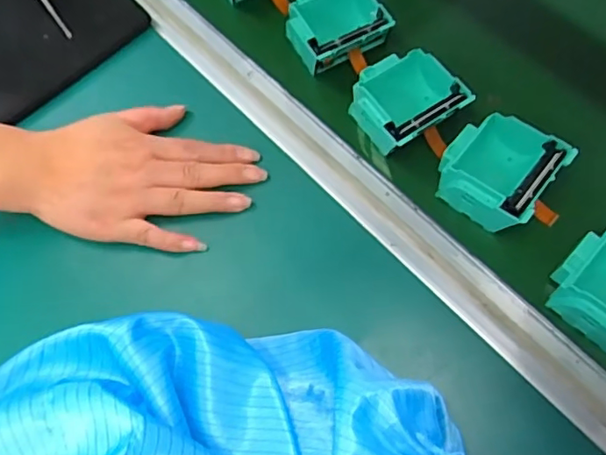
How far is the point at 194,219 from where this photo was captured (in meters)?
0.43

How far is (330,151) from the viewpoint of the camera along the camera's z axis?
448mm

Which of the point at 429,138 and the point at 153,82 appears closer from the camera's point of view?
the point at 429,138

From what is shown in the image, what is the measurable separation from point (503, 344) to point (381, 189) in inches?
5.82

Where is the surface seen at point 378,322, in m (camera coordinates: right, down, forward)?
(0.054, 0.068, 0.389)

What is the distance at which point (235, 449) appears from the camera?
0.27 meters

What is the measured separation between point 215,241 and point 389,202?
135 millimetres

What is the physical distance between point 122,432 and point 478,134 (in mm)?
308

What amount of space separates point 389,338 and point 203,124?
0.769ft

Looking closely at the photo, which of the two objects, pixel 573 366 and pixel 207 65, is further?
pixel 207 65

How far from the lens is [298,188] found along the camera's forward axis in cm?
43.5

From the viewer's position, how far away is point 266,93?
1.584 feet

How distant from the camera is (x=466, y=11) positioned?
50.8 cm

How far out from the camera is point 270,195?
436 mm

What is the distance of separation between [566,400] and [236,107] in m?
0.34

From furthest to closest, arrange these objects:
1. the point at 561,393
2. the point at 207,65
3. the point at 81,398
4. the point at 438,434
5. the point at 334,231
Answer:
the point at 207,65
the point at 334,231
the point at 561,393
the point at 438,434
the point at 81,398

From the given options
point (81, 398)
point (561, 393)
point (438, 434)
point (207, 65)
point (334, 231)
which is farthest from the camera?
point (207, 65)

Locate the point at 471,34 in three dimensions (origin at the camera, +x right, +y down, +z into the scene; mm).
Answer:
(155, -176, 499)

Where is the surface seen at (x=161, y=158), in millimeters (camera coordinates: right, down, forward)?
(-105, -52, 442)

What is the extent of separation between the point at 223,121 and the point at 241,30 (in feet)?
0.36

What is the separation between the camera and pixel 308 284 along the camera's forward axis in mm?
413

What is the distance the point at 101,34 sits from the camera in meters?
0.53

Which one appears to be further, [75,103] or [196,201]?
[75,103]
